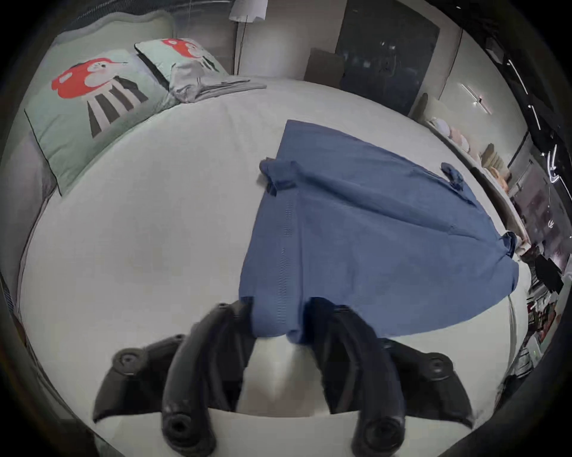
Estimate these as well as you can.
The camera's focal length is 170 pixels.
- 50 inches — is pixel (416, 134) closer than that to the camera?
= Yes
- I'd like to know which is nearer the camera: pixel (175, 222) or pixel (315, 195).
= pixel (175, 222)
- Tell me the distance from the viewpoint to pixel (327, 111). Give it in inches. Round it. Digits only.
= 15
- Report the depth value at pixel (197, 201). Give it in inches. Round it. Digits only.
= 6
